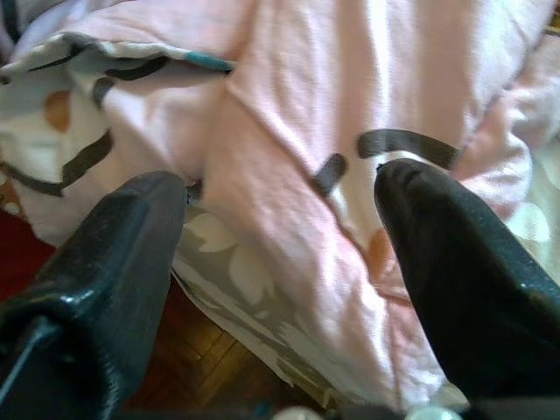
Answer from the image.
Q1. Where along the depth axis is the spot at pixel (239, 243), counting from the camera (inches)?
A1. 7.5 inches

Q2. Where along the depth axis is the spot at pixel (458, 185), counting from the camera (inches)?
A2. 2.9 inches

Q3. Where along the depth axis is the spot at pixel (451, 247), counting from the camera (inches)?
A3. 2.6 inches

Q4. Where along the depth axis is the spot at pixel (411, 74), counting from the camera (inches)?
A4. 6.0 inches

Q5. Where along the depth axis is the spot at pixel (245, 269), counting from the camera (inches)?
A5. 7.8 inches

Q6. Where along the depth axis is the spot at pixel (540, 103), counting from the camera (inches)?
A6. 6.5 inches

